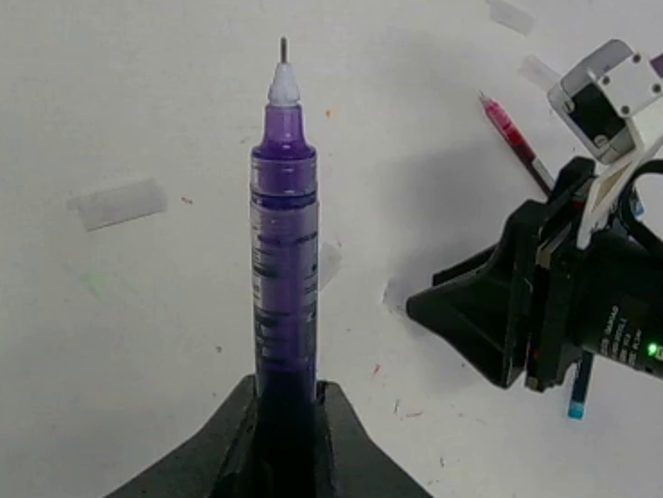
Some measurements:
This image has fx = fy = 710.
Q1. From where the camera stands, is the purple pen @ x=284, y=252 or the red pen @ x=514, y=141 closer? Format: JSON
A1. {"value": "purple pen"}

Q2. From where the camera stands, is the point at x=349, y=306 or the point at x=11, y=2 closer? Format: JSON
A2. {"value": "point at x=11, y=2"}

Q3. From where the camera stands, is the point at x=18, y=268 or the point at x=229, y=313 closer? Format: JSON
A3. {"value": "point at x=18, y=268"}

Q4. From where the camera stands, is the point at x=238, y=484 or the point at x=561, y=65 closer? Format: JSON
A4. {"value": "point at x=238, y=484"}

Q5. Measure the straight-line distance from the point at x=18, y=268 to the red pen @ x=514, y=141. [millimeters] Format: JSON
A5. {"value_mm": 346}

Q6. Tell me the distance from the camera to the point at x=496, y=200. [millimeters] Format: JSON
A6. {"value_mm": 494}

Q7. If I drew a straight line from the purple pen @ x=284, y=252 to the point at x=561, y=65, how long would it be? [millimeters] Format: JSON
A7. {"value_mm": 514}

